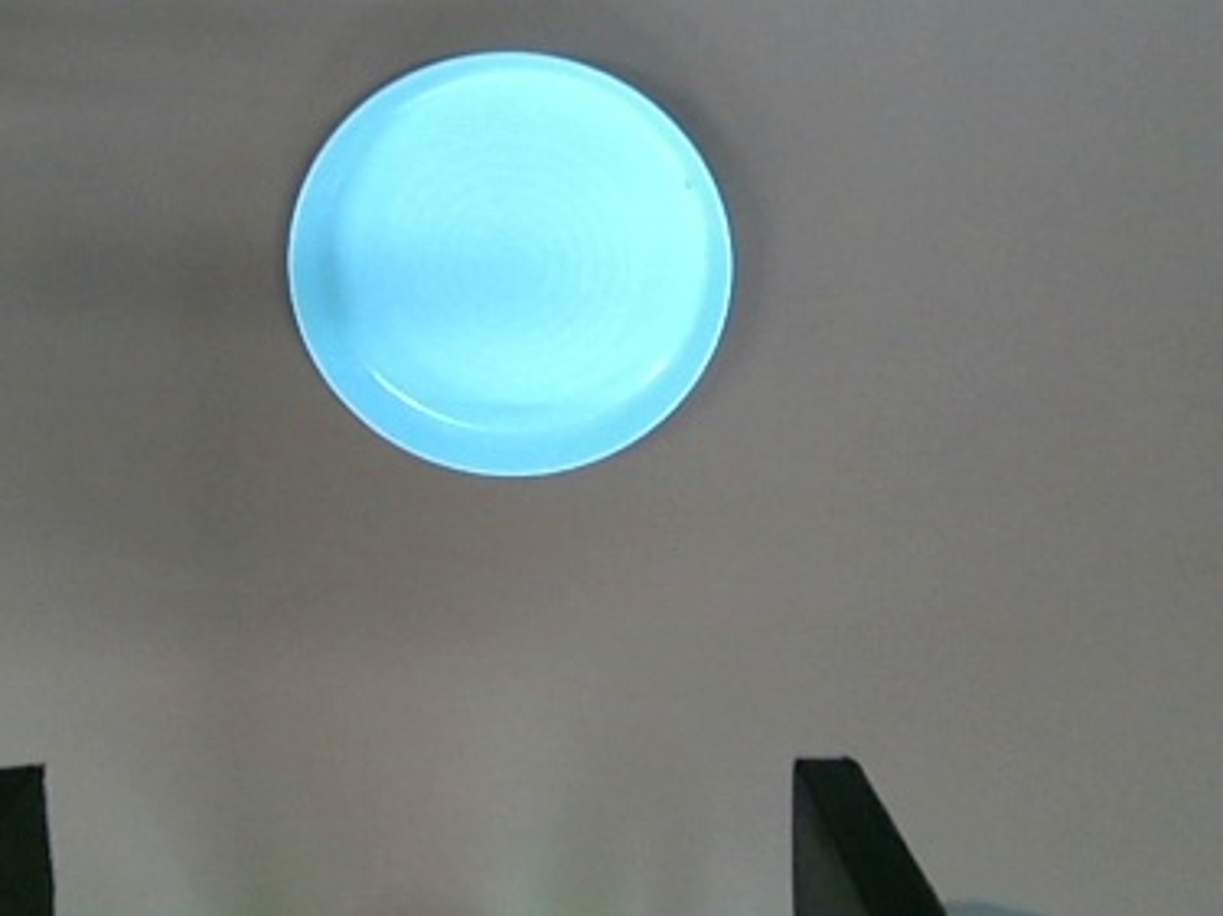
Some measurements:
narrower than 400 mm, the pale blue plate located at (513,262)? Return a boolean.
True

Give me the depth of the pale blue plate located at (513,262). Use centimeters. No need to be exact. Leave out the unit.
54

